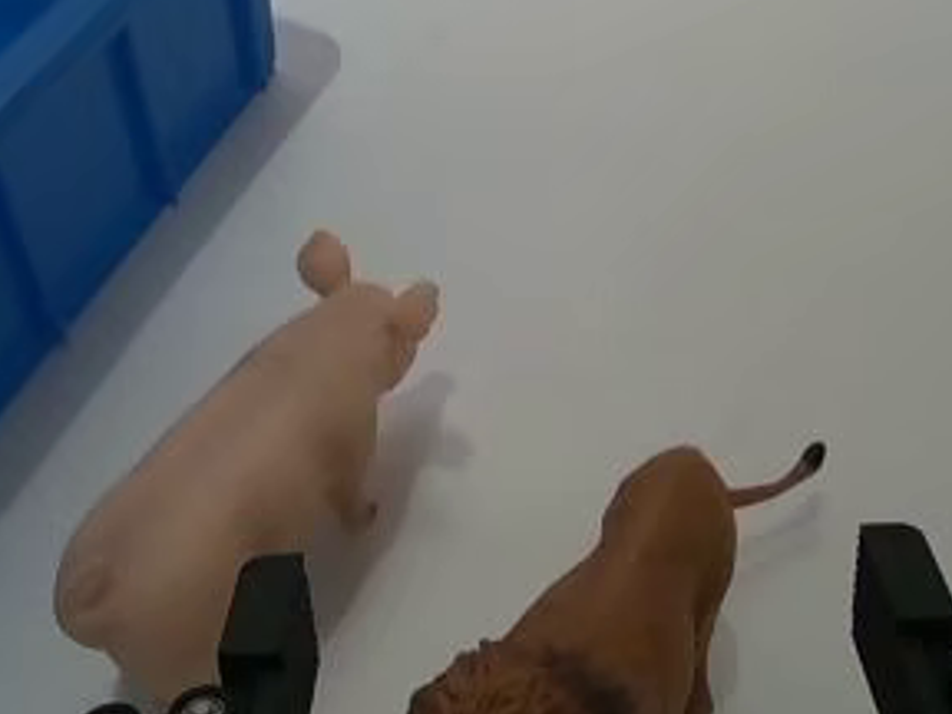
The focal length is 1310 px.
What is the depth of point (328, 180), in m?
0.325
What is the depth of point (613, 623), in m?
0.187
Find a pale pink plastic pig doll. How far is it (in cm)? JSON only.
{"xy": [239, 484], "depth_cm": 20.7}
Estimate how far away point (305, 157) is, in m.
0.330
